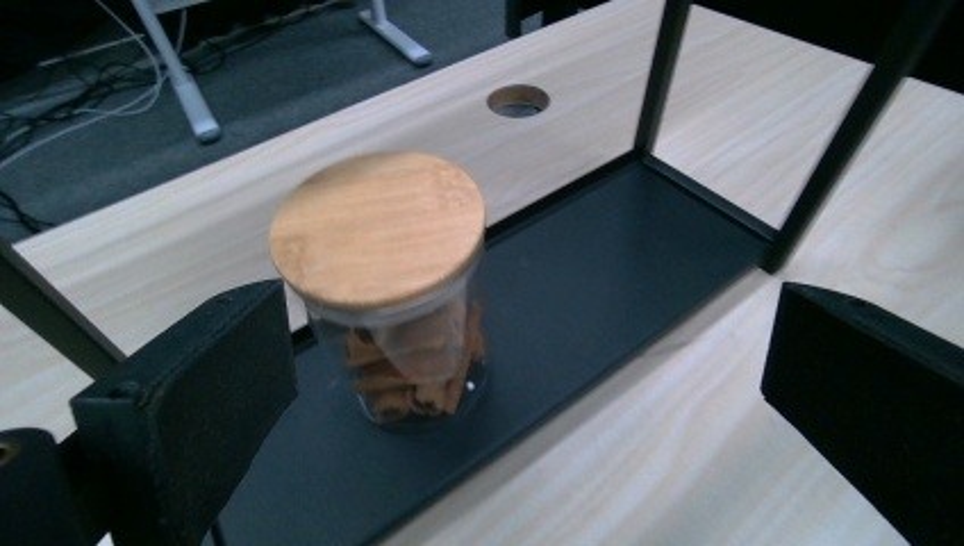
The width of the bamboo lid at column 380, row 221 is 6.4 centimeters.
